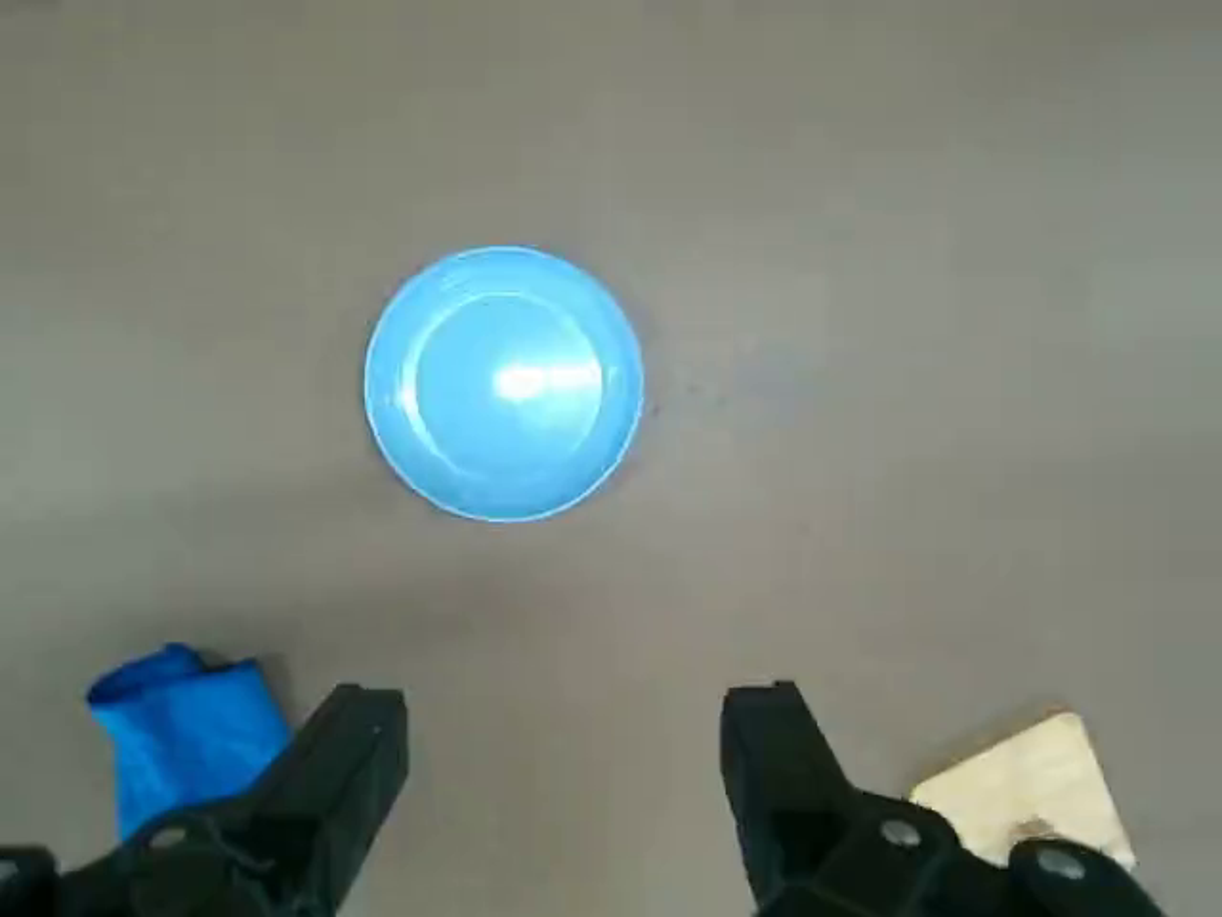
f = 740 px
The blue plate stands 1.9 centimeters high.
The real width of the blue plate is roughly 19.7 centimeters.
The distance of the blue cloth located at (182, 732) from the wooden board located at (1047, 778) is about 67.9 centimeters.
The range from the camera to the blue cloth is 51.3 centimeters.
